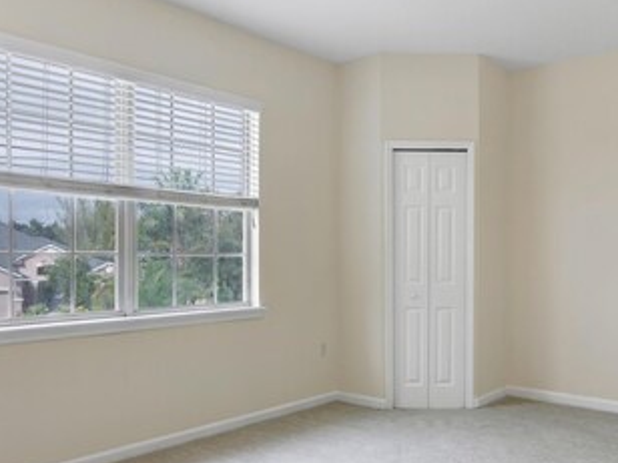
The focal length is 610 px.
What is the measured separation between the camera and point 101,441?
3.75 metres

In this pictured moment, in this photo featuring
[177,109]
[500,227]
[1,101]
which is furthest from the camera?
[500,227]

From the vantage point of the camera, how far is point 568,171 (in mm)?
4775

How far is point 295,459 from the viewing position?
12.0 ft

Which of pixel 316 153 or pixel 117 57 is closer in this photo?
pixel 117 57

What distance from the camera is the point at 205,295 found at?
4405 mm

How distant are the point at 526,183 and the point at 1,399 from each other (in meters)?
3.98

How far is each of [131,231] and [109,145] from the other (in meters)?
0.52

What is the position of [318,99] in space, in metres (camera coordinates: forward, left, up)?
(5.11, -0.11, 1.07)

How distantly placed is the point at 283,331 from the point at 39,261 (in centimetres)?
181

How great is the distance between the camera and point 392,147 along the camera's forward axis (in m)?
4.88

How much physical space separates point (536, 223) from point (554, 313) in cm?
77

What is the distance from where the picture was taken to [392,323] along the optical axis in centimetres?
488

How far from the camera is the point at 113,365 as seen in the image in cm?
382

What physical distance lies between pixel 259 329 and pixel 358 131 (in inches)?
70.3

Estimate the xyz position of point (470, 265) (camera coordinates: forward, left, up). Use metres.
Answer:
(4.76, -1.30, -0.27)

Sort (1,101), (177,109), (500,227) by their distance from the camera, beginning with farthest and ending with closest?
(500,227)
(177,109)
(1,101)

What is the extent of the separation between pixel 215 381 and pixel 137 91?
1.95 metres

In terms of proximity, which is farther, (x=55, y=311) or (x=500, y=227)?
(x=500, y=227)

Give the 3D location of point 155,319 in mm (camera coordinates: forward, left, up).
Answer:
(3992, 918, -554)

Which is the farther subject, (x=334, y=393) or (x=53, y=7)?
(x=334, y=393)

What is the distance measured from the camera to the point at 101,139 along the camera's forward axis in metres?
3.85

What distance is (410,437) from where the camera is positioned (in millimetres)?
4006
